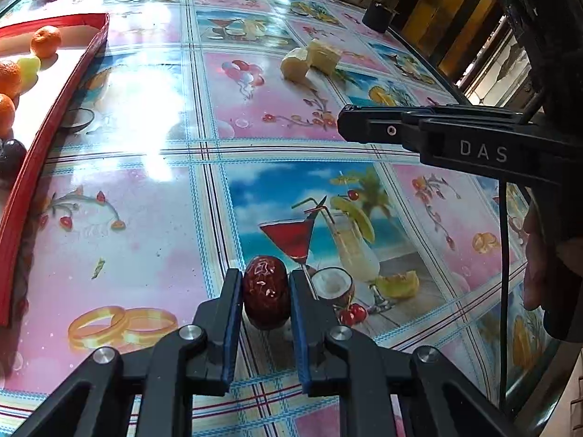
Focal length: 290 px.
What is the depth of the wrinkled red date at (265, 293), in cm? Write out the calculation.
True span: about 3.3 cm
Edges: (260, 255), (271, 329)
Span in pixels = sqrt((271 - 260)^2 + (329 - 255)^2) = 75 px
Distance from the camera = focal length * true span / span in pixels = 290 * 3.3 / 75 = 12.8 cm
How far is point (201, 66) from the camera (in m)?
0.24
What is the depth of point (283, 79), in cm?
26.6
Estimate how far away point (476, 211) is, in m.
0.24
